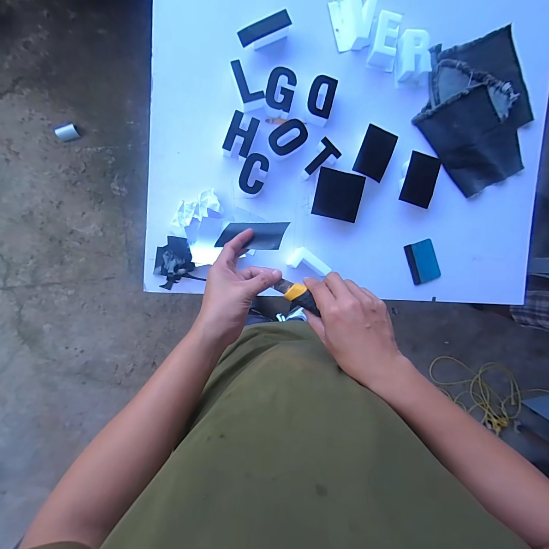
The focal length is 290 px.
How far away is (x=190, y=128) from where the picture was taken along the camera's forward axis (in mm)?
622

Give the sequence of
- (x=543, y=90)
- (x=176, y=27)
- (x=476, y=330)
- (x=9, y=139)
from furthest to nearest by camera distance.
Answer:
(x=476, y=330), (x=9, y=139), (x=543, y=90), (x=176, y=27)

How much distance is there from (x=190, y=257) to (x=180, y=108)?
31.5 cm

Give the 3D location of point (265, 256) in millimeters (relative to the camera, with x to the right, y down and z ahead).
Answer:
(-20, -40, 653)

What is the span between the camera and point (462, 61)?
2.137 ft

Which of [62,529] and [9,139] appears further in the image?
[9,139]

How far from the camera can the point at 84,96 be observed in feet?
4.10

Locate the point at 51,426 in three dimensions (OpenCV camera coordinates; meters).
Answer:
(-1.000, 0.682, 1.312)

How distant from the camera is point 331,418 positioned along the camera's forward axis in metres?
0.28

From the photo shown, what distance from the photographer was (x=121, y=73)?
119.8 centimetres

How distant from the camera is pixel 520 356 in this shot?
59.66 inches

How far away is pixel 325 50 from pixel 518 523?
822mm

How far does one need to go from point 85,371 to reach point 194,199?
111.7 cm

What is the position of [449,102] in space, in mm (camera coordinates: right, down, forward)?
(394, -388, 658)

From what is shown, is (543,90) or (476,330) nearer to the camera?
(543,90)

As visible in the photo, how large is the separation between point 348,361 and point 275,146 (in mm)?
462

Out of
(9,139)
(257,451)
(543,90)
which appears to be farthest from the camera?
(9,139)

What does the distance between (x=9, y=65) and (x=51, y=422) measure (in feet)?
5.12

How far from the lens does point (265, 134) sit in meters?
0.63

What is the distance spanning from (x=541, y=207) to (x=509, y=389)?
1.04 metres

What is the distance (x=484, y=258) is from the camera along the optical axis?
0.71 meters

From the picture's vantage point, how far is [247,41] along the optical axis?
590mm

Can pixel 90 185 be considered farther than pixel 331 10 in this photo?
Yes
